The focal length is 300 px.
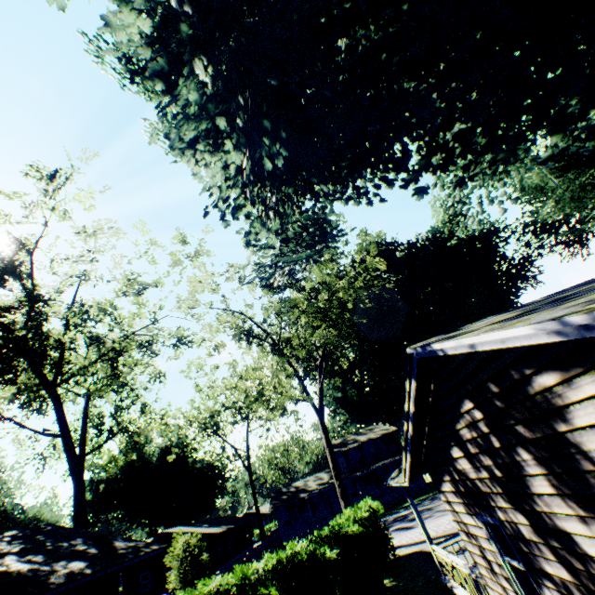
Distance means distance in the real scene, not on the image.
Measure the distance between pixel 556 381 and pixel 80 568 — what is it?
11115 millimetres

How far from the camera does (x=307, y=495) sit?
126 feet

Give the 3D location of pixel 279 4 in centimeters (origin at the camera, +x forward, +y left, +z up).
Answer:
(332, 20, 328)

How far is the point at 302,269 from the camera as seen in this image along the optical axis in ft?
34.1

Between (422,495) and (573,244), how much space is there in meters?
31.2

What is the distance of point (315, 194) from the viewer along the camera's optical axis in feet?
25.8

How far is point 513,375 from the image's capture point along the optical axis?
414 cm

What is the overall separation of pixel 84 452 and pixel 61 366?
5229 millimetres

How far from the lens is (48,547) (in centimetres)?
916

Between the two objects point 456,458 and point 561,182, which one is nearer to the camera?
point 456,458

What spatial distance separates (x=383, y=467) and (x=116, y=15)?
51.1 metres

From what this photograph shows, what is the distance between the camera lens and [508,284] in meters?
30.5

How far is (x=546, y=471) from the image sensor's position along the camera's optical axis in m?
4.16

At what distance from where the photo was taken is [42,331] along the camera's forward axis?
44.9 feet

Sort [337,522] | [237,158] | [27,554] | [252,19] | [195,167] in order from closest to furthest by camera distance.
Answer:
1. [237,158]
2. [252,19]
3. [195,167]
4. [27,554]
5. [337,522]

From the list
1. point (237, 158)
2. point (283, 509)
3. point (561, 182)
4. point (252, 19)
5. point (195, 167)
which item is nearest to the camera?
point (237, 158)

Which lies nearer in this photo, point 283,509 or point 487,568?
point 487,568

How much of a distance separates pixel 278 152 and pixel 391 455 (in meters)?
47.1

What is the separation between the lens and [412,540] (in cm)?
1845

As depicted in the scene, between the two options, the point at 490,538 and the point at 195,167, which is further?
the point at 490,538

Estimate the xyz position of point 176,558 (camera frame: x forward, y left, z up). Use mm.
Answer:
(20109, 8201, -17627)

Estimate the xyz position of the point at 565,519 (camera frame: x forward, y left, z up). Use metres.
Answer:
(4.09, -3.69, -3.05)

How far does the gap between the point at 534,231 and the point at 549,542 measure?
31867 millimetres
